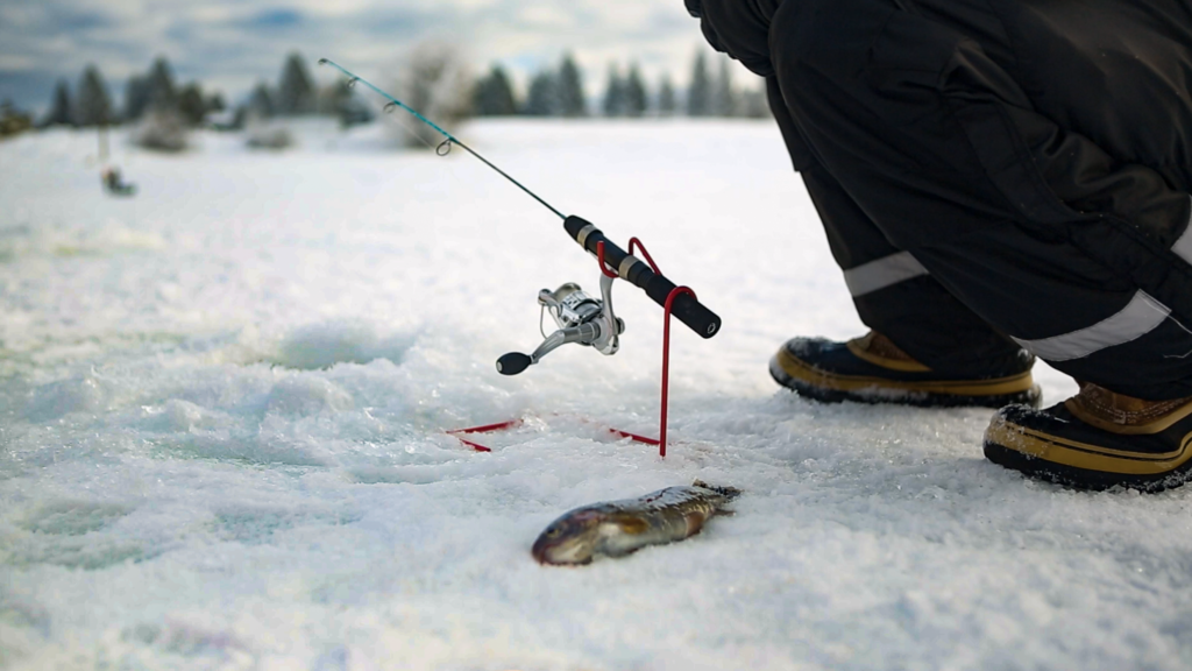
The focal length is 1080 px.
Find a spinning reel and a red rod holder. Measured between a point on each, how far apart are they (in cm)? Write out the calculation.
Spinning reel: at (573, 324), depth ≈ 126.9 cm
Red rod holder: at (666, 365), depth ≈ 111.0 cm
Gap across the image ≈ 10.9 cm
Depth gap = 126.9 − 111.0 = 15.9 cm
Distance = √(gap across the image² + depth gap²) = √(10.9² + 15.9²) = 19.3 cm
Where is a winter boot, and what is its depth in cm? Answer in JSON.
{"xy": [892, 376], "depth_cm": 138.5}
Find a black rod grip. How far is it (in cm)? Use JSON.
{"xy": [646, 279], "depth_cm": 112.6}
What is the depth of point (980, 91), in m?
1.01
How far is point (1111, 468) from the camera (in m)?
1.07
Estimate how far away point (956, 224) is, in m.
1.06
